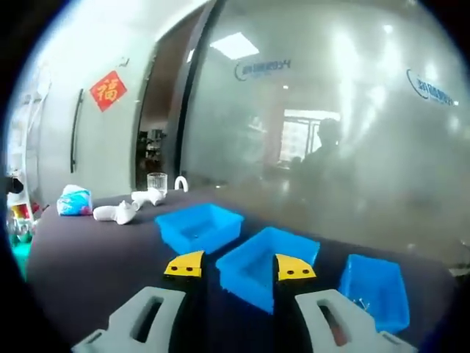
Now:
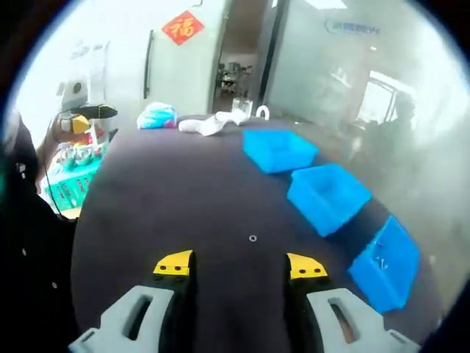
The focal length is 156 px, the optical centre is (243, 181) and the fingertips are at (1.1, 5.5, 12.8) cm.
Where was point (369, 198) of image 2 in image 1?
[318, 247]
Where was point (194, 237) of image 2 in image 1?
out of view
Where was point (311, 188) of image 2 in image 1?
[247, 274]
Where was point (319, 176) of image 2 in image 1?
[252, 251]
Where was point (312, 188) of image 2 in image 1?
[248, 274]
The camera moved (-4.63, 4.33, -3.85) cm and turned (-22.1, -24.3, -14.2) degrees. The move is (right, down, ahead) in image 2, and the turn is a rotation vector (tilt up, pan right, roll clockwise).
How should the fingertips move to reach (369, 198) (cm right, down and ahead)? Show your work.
Same point in image 1: (318, 247)
Lens distortion: too large to triangulate
Estimated depth ≈ 23.2 cm
Right of the camera ≈ 24.7 cm
Down from the camera ≈ 3.3 cm
Offset = (right, down, depth) − fingertips = (24.7, 3.3, 23.2) − (1.1, 5.5, 12.8) = (23.6, -2.2, 10.4) cm
Between the fingers? no
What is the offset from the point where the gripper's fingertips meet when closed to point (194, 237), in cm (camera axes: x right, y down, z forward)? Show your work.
Same point in image 1: out of view, so can't triangulate
Estimated depth ≈ 18.4 cm
Right of the camera ≈ -6.2 cm
Down from the camera ≈ 7.2 cm
Offset = (right, down, depth) − fingertips = (-6.2, 7.2, 18.4) − (1.1, 5.5, 12.8) = (-7.3, 1.7, 5.6) cm
Between the fingers? no
